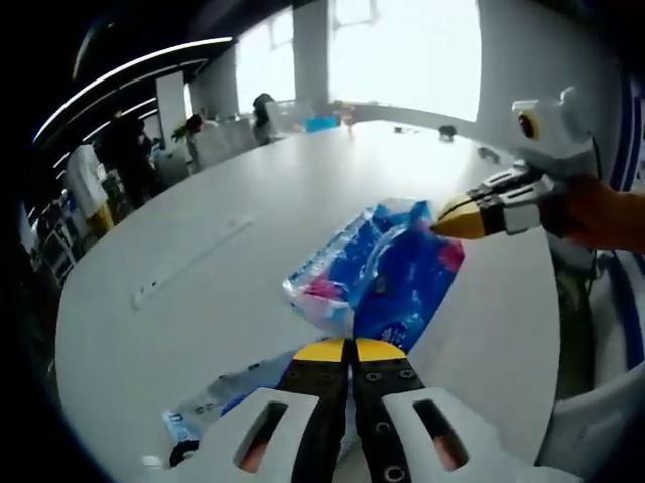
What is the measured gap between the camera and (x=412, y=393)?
0.058m

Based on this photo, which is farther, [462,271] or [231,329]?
[462,271]

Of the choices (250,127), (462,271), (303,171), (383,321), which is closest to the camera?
(383,321)

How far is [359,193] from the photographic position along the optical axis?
47.5cm

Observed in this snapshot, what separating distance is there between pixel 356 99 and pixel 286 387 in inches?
105.45

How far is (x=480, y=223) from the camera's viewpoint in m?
0.146

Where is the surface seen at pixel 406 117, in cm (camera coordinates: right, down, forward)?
(66.3, -137.0, 186.9)

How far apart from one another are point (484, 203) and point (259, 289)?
0.279 m

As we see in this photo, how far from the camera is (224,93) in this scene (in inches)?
121.67

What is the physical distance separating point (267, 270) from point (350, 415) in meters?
0.223

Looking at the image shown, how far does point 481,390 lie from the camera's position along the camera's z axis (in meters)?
0.153

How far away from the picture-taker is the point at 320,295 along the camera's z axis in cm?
12.9

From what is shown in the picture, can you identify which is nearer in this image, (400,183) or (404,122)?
(400,183)

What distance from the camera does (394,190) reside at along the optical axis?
0.485 m

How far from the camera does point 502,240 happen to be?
339 mm

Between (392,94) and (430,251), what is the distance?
2.360 metres

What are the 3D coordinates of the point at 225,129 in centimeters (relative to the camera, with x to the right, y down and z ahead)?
(-83.0, -83.5, 116.5)

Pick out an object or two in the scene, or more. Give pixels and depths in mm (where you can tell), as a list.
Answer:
- white table (302, 171): 594 mm
- flat clear bag (227, 394)
- long white strip (186, 264): 307 mm
